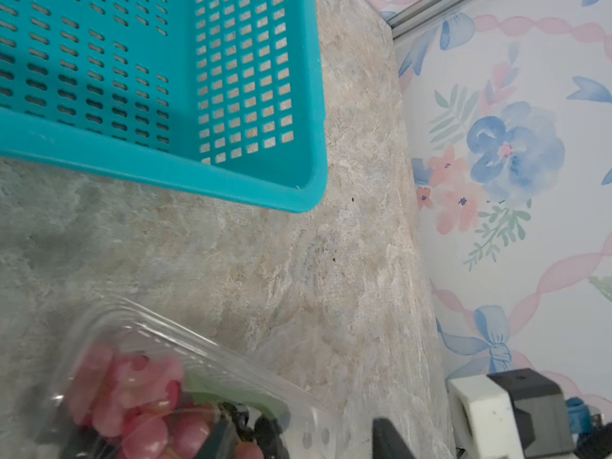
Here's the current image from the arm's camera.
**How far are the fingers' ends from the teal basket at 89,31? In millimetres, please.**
approx. 256 millimetres

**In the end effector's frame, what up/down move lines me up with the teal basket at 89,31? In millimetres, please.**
up by 86 millimetres

